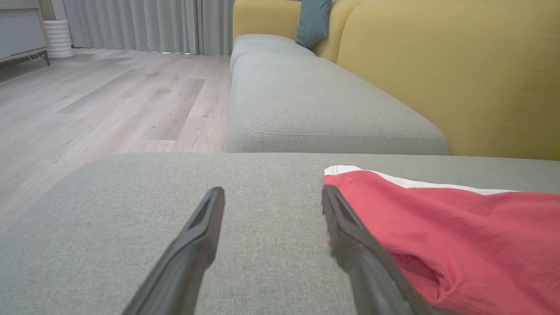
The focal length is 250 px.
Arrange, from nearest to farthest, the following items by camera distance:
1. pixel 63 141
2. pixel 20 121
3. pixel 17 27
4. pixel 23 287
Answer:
pixel 23 287
pixel 63 141
pixel 20 121
pixel 17 27

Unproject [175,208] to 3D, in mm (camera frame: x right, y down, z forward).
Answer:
(-112, 55, 262)

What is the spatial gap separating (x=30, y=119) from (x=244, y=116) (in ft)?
4.504

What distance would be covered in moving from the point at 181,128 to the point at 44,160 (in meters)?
0.589

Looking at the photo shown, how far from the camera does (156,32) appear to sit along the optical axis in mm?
3181

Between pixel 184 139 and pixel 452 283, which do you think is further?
pixel 184 139

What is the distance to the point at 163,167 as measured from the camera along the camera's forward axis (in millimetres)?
338

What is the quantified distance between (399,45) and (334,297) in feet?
3.299

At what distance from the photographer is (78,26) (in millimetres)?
3012

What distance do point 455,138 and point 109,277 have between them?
0.793 metres

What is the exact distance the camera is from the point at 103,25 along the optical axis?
3057 mm

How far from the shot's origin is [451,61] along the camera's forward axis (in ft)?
2.321

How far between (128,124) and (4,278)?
128.0 centimetres

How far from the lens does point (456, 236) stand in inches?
8.89

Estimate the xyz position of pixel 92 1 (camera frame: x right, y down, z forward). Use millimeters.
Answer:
(-2253, -1885, 2919)

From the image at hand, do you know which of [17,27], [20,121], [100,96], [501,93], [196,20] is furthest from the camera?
[196,20]

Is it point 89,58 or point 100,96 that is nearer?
point 100,96

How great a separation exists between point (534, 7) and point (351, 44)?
34.84 inches

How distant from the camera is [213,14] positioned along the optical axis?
3.194 meters

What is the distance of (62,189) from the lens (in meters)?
0.291

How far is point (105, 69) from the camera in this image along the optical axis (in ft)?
7.466

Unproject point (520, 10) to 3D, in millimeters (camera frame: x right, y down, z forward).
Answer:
(531, -325, 552)

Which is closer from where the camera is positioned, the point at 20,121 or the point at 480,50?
the point at 480,50
